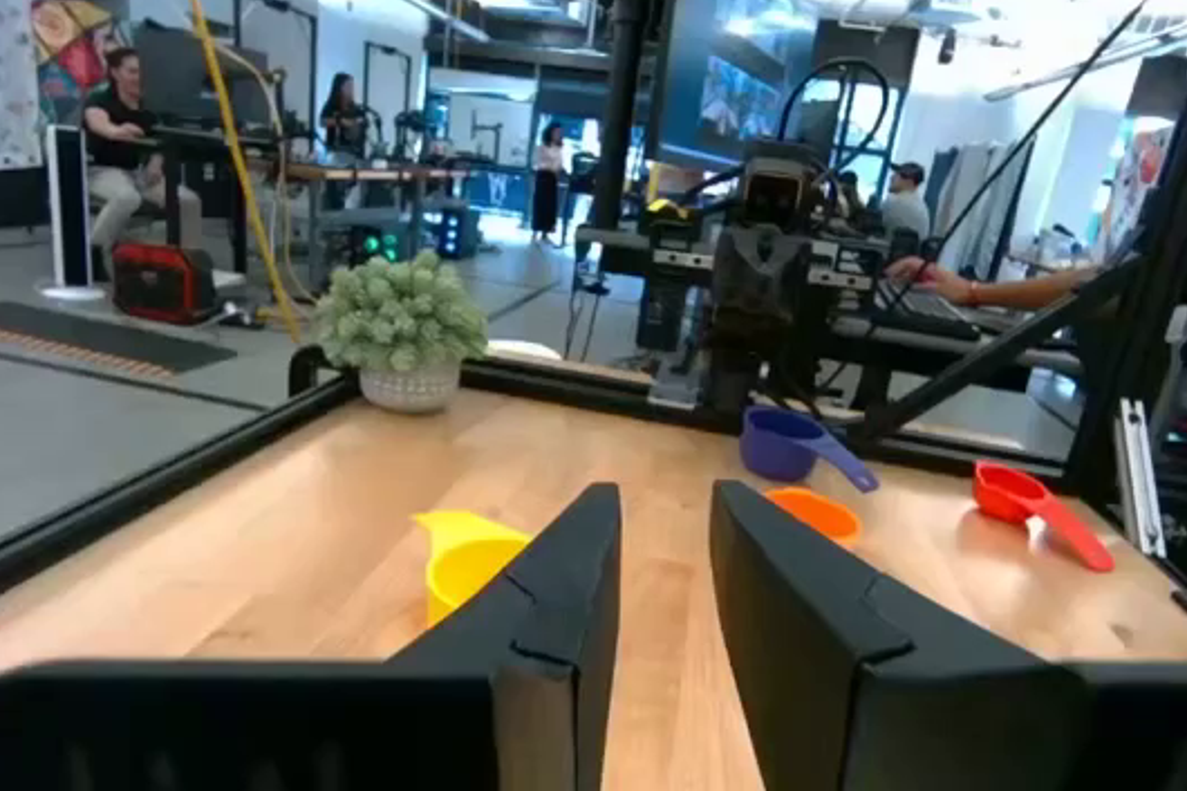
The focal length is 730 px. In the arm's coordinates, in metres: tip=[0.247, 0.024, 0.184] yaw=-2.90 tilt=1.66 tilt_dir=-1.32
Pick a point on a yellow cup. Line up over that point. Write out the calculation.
Yellow cup: at (478, 545)
Spot straight below the gripper: below the picture
Offset right in the picture: about -0.060 m
Offset up in the picture: about 0.260 m
Picture right, in the arm's axes = (cos(yaw), sin(yaw)) = (cos(-2.90), sin(-2.90)) = (-0.971, -0.239)
Picture up, in the arm's axes = (-sin(yaw), cos(yaw)) = (0.239, -0.971)
Move = offset right * picture right + offset up * picture up = -0.060 * (-0.971, -0.239) + 0.260 * (0.239, -0.971) = (0.120, -0.238) m
New position = tip + move = (0.247, 0.024) + (0.120, -0.238) = (0.367, -0.214) m
Length of the move = sqrt(0.120^2 + (-0.238)^2) = 0.267 m
Lined up to begin with (within 0.02 m)? 0.267 >= 0.02, so no
